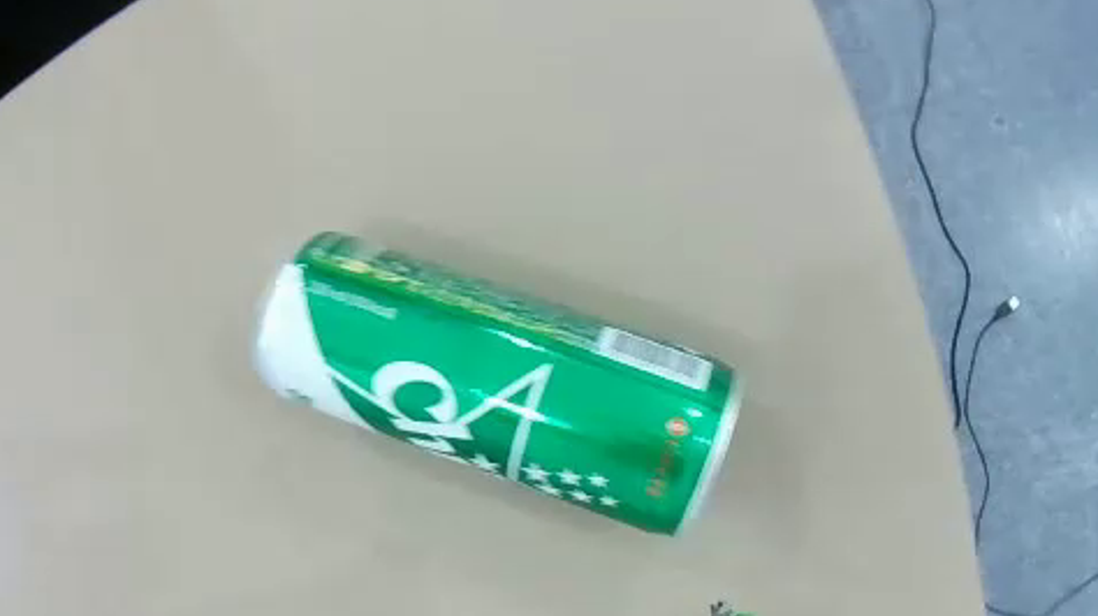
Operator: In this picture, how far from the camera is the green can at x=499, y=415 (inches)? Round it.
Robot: Roughly 8 inches.
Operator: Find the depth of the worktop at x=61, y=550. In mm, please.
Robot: Roughly 328 millimetres.
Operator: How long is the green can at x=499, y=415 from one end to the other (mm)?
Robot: Roughly 130 millimetres.
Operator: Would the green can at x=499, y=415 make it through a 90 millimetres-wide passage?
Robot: Yes.
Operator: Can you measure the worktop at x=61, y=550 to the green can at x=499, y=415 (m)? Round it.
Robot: Roughly 0.23 metres.
